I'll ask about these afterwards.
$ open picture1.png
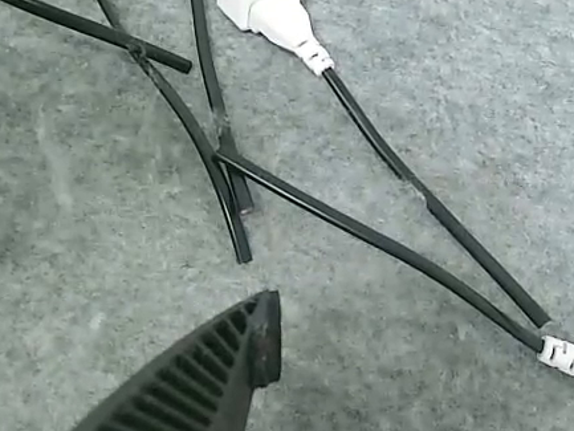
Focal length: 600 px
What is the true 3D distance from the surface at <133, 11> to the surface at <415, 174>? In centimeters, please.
12.8
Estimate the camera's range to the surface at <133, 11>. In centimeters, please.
24.0
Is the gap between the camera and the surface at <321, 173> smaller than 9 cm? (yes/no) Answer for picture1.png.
no
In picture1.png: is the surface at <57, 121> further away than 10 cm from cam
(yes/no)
yes
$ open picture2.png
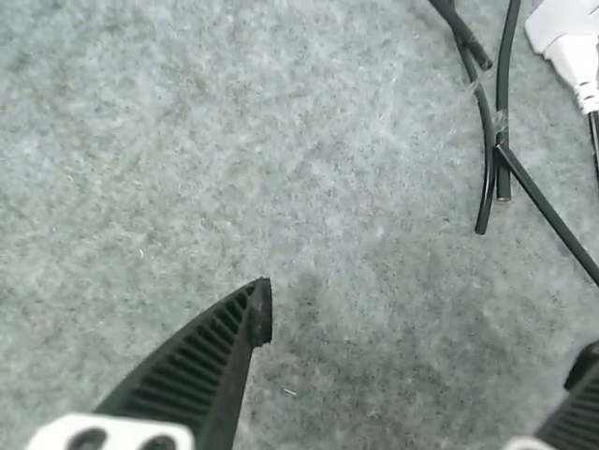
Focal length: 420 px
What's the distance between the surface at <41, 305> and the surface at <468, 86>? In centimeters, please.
19.1
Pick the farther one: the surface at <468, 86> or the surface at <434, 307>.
surface at <468, 86>
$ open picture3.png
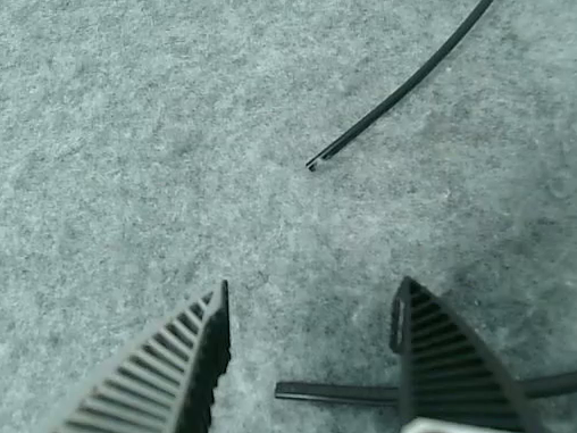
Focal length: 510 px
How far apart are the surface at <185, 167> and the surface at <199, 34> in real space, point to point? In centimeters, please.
6.8
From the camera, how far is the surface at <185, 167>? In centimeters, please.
20.4
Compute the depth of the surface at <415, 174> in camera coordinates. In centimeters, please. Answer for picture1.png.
22.0
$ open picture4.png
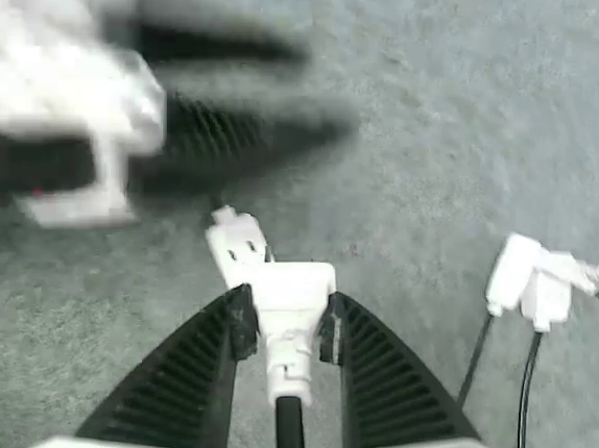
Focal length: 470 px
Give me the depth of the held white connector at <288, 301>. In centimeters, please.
12.7
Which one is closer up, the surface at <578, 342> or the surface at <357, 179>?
surface at <357, 179>
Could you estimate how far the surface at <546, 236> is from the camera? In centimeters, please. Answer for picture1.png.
21.5
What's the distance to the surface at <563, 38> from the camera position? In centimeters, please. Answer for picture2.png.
19.5
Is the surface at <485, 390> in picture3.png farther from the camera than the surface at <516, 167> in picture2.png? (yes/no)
no
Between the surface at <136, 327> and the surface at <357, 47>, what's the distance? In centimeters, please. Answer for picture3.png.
13.9
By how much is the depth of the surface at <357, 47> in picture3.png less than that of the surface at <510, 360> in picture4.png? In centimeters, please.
12.5
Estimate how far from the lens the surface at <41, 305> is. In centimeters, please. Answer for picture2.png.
13.8
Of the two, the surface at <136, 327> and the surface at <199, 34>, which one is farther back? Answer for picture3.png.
surface at <199, 34>
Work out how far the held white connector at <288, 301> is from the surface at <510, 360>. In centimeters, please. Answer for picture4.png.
27.1
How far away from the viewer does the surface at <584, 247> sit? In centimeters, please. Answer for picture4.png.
34.7
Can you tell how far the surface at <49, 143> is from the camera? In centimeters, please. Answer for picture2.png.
15.1
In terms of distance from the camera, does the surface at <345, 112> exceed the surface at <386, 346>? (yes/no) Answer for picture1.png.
yes
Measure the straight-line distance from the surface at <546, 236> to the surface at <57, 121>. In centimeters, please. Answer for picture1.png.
17.8
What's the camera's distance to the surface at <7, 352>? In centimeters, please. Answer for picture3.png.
19.0
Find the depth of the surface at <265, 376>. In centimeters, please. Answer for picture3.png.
16.6
